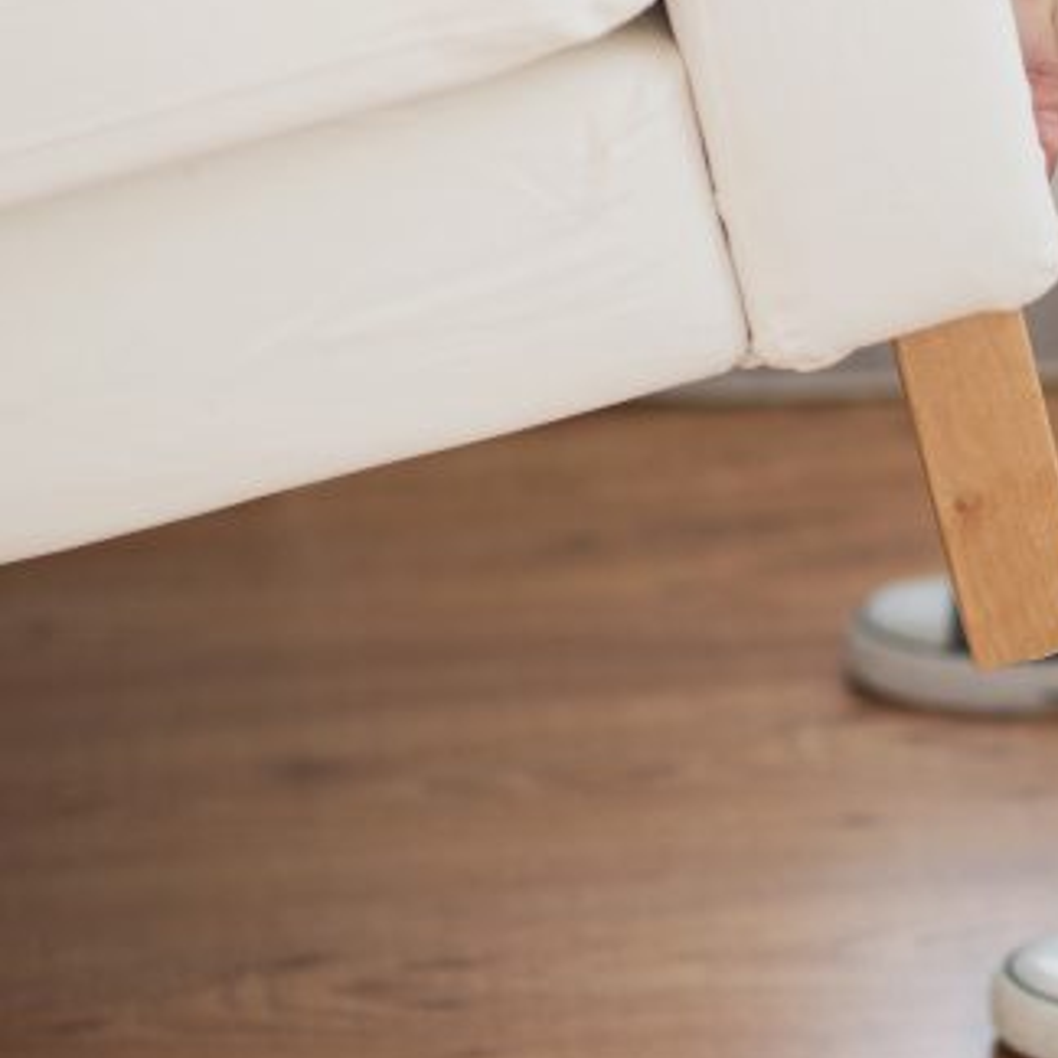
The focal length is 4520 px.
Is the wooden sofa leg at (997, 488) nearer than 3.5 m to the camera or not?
yes
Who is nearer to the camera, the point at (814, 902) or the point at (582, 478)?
the point at (814, 902)
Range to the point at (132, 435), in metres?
1.81 m
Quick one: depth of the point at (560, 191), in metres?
1.81 m
